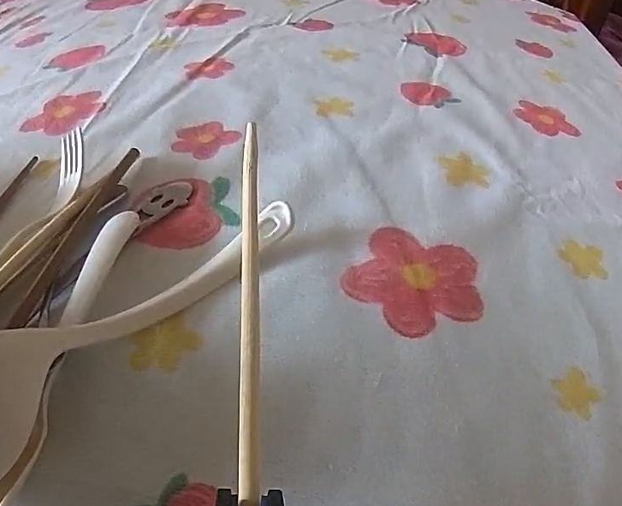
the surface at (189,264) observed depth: 20.7 cm
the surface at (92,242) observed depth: 21.4 cm
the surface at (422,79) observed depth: 33.6 cm
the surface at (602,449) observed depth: 15.4 cm
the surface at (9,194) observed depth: 24.4 cm
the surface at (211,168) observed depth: 25.5 cm
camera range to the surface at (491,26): 44.1 cm
